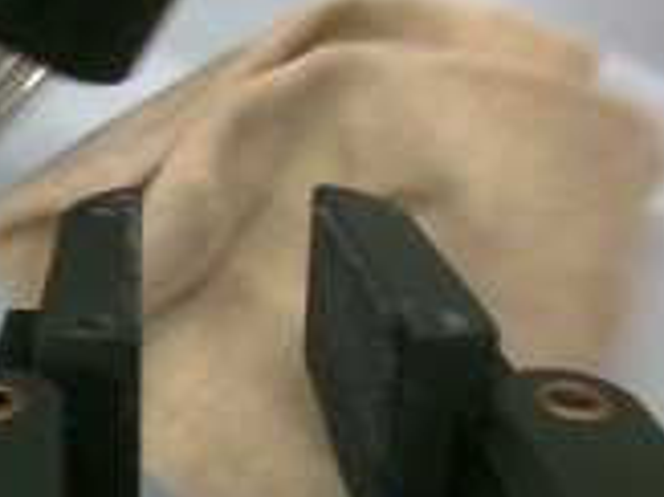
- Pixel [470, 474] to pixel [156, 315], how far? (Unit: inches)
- 3.4 inches
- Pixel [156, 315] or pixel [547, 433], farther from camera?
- pixel [156, 315]
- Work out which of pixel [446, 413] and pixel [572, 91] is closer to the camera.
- pixel [446, 413]
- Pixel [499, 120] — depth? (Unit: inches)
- 5.4 inches
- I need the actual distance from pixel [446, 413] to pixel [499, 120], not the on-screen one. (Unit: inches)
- 2.7 inches
